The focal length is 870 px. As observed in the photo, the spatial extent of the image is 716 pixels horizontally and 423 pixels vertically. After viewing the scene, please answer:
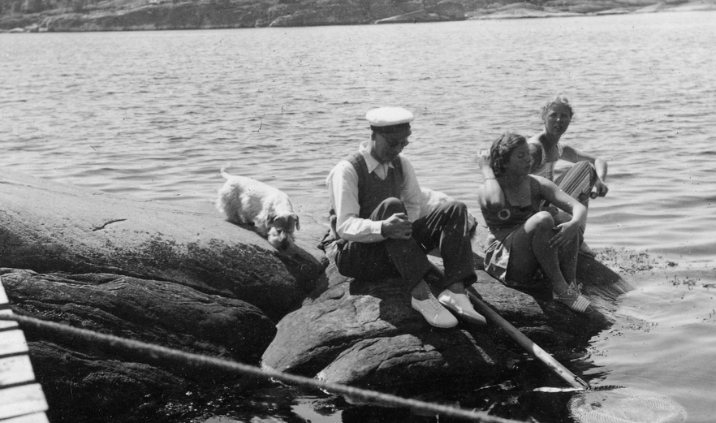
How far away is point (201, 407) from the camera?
589cm

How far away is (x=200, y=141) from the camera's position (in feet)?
57.0

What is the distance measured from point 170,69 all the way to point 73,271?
2977cm

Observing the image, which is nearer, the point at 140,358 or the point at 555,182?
the point at 140,358

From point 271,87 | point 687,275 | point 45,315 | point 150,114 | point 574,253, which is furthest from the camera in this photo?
point 271,87

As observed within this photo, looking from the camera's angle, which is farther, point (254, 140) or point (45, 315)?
point (254, 140)

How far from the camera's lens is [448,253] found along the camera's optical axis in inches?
242

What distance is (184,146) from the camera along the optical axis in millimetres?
16792

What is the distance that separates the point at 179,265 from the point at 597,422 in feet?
10.5

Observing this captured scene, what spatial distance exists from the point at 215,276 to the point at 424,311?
1678 millimetres

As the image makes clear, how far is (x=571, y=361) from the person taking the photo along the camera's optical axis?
21.3 feet

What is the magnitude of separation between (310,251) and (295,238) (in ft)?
0.95

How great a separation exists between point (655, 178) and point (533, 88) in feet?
42.4

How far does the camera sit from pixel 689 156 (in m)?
14.9

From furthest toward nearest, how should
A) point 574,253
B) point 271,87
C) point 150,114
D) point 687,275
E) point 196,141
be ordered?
point 271,87, point 150,114, point 196,141, point 687,275, point 574,253

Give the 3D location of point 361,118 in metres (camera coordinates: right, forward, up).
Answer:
(0.09, 20.60, 2.19)

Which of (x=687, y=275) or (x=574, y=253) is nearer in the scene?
(x=574, y=253)

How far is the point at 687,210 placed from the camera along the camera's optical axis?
1112cm

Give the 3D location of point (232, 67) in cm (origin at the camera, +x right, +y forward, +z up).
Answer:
(-500, 3480, 573)

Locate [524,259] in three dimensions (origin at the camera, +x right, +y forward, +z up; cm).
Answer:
(132, 686, -38)

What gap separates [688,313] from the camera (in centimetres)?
756

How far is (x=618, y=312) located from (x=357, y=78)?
22583mm

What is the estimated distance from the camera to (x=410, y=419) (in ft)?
18.6
